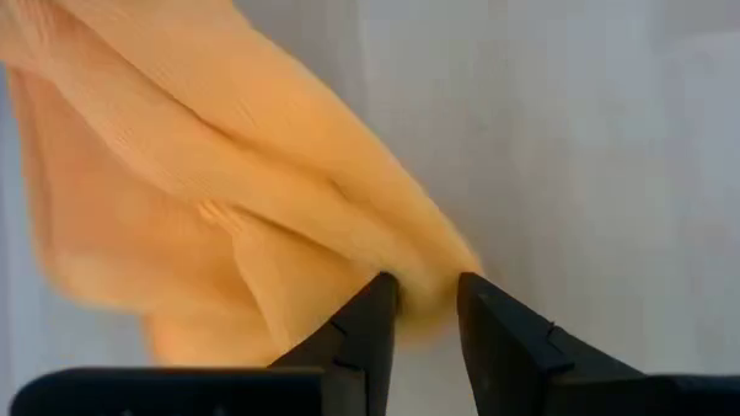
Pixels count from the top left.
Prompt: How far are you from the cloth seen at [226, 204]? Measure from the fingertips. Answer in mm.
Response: 61

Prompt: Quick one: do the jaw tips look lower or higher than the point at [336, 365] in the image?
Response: higher

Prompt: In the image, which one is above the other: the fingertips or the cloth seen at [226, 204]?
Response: the cloth seen at [226, 204]

